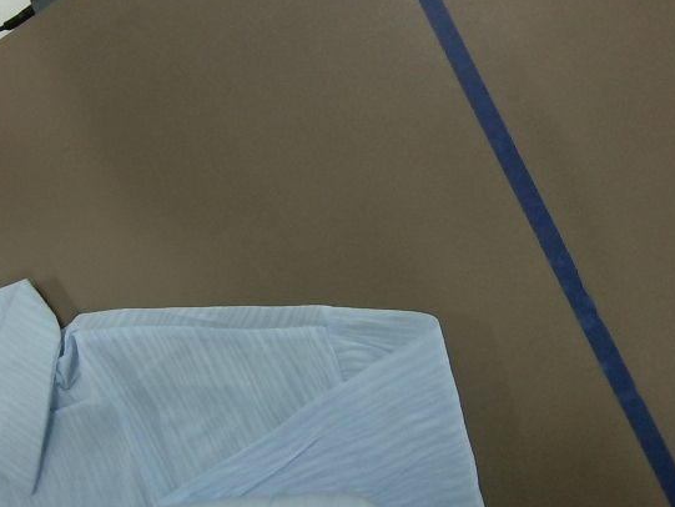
<question>Can you tell if the spot at pixel (670, 19) is closer to the camera than the spot at pixel (34, 240)? (yes/no)</question>
<answer>yes</answer>
<question>Need depth of the spot at pixel (86, 21) from the camera. (in centimeters) Number only.</question>
<answer>33</answer>
<question>Of the two, the spot at pixel (392, 149) and the spot at pixel (26, 160), which is closest to the camera?</question>
<answer>spot at pixel (392, 149)</answer>
<question>Is the spot at pixel (582, 151) less than 44cm out from the lens? (yes/no)</question>
<answer>yes</answer>
<question>i need the depth for the spot at pixel (478, 99)
(in centimeters) Number only.</question>
<answer>28</answer>
<question>Now find how far the spot at pixel (392, 149) is from the spot at pixel (26, 160). (in centimeters) Number only.</question>
<answer>21</answer>
<question>Determine the distance from the spot at pixel (670, 19) to the spot at pixel (86, 21). (in centimeters) Number only.</question>
<answer>30</answer>
